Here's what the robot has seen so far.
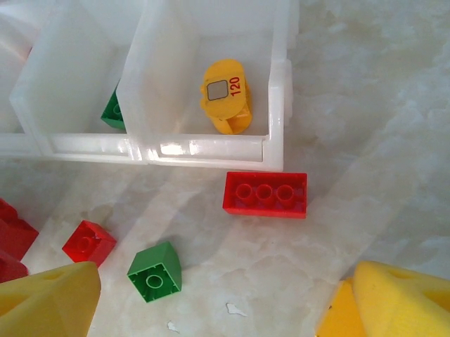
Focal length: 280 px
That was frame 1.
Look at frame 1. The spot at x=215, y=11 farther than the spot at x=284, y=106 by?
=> ~8.1 cm.
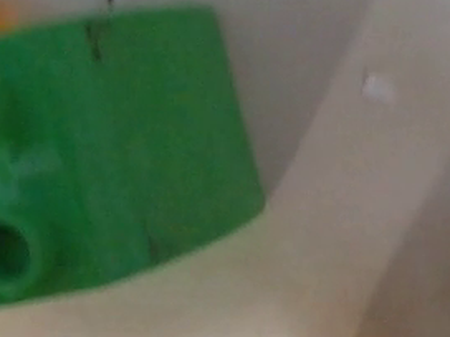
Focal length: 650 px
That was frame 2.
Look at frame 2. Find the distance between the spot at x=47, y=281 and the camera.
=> ~7.7 cm.
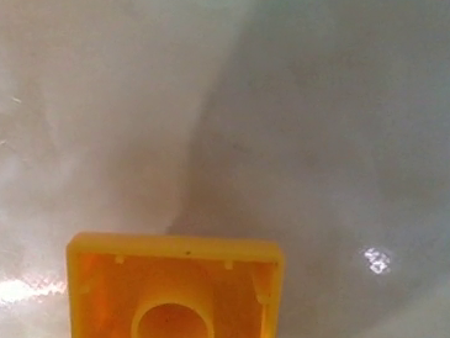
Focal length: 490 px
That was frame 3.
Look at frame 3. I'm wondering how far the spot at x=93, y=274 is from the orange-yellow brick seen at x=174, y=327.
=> ~1.6 cm.
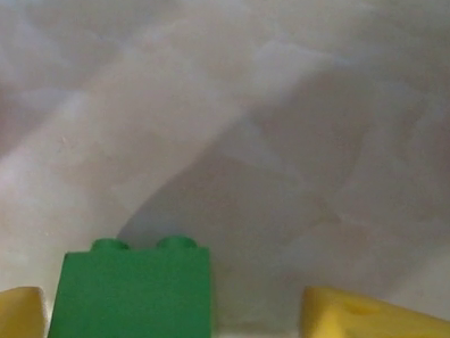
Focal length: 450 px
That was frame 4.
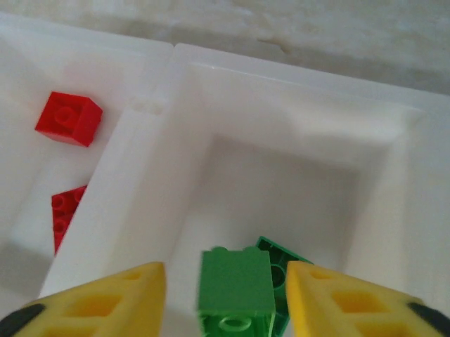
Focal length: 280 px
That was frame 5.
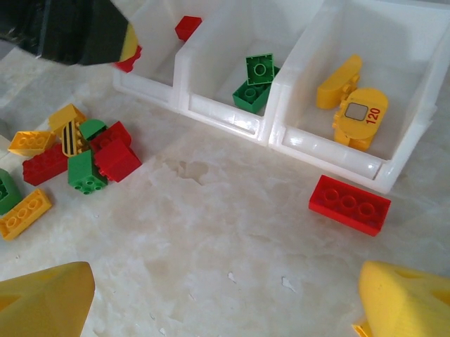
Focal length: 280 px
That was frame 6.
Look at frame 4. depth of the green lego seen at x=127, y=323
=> ~8.5 cm.
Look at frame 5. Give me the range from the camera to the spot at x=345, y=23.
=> ~21.5 cm.
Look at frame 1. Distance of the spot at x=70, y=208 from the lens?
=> ~28.9 cm.
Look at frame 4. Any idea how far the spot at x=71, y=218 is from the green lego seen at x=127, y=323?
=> ~3.3 cm.
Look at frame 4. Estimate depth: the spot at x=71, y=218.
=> ~10.6 cm.
